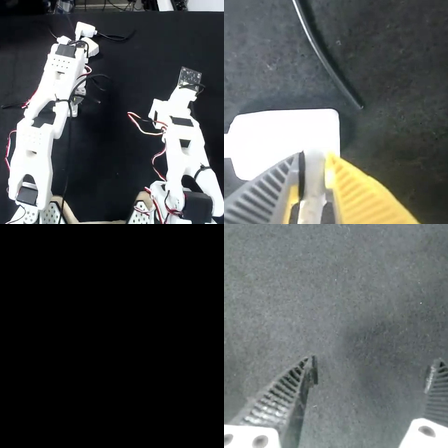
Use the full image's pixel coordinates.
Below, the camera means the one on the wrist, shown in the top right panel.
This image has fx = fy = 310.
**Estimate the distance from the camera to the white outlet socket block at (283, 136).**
11.7 cm

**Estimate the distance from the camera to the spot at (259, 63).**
9.5 cm

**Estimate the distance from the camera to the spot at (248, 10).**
8.5 cm

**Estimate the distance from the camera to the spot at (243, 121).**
11.3 cm

